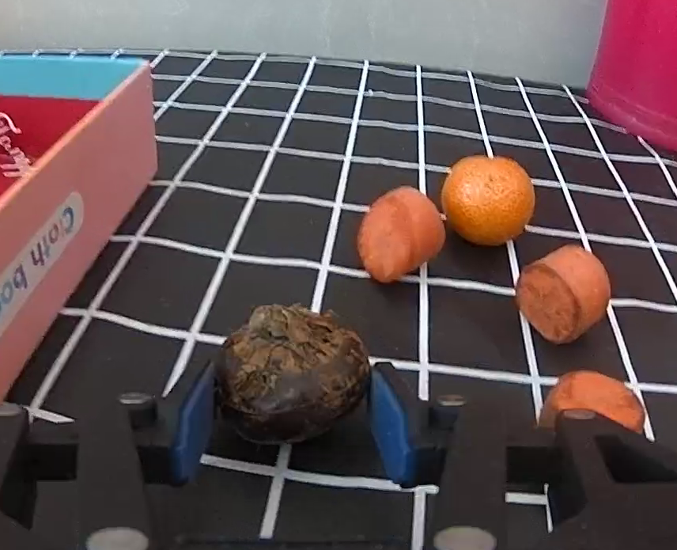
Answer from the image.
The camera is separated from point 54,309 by 19.0 centimetres.
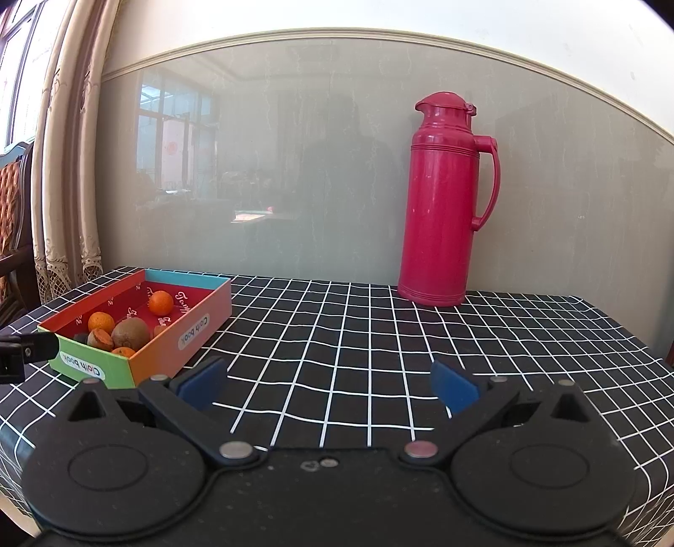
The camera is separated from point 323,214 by 63.9 centimetres.
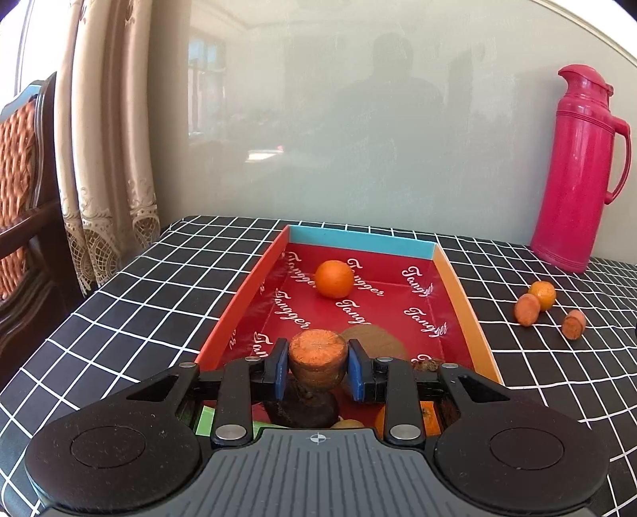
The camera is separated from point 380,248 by 32.0 centimetres.
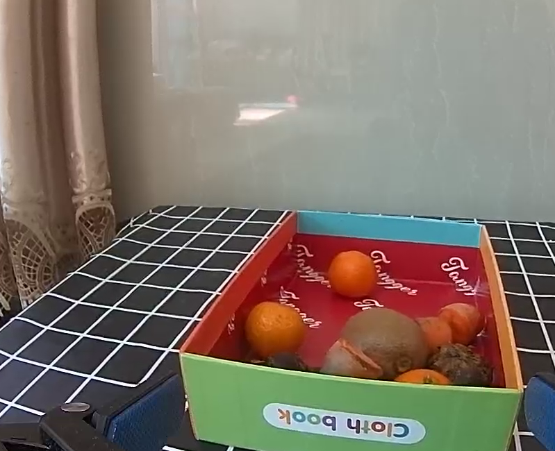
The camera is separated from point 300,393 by 23.3 centimetres.
